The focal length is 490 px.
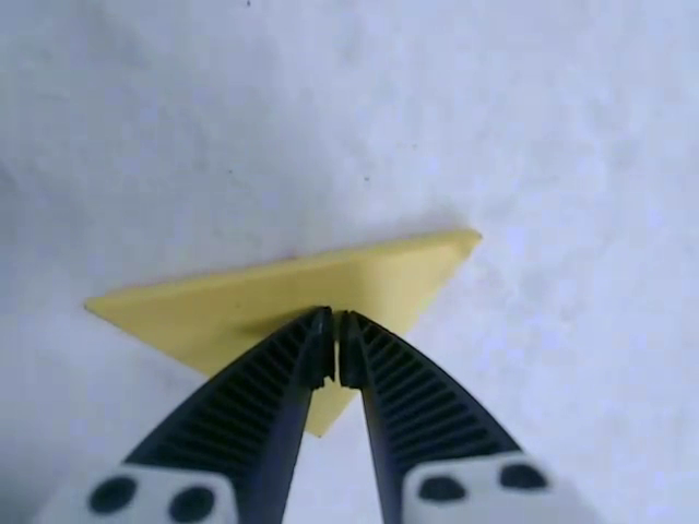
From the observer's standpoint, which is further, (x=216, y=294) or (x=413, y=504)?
(x=216, y=294)

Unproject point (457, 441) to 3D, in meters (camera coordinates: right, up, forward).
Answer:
(0.017, -0.031, 0.086)

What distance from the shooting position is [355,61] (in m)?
0.114

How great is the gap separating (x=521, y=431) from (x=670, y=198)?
0.250 ft

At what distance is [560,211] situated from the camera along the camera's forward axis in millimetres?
128

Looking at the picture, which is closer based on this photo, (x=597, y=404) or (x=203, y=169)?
(x=203, y=169)

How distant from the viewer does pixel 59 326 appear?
0.125 m

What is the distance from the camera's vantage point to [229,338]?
5.08 inches

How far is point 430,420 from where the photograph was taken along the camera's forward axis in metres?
0.091

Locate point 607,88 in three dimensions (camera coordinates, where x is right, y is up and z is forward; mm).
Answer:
(60, 42, 120)

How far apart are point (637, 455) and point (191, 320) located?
13.7cm

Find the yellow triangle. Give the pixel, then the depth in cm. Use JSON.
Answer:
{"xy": [252, 296], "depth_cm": 12.6}

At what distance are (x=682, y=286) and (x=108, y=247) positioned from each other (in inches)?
5.96

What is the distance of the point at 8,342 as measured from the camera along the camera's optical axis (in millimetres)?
125

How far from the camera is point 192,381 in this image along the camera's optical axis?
0.434ft

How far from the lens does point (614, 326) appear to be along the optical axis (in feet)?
0.454

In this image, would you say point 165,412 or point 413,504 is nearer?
point 413,504

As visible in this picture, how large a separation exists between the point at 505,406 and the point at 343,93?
0.097m
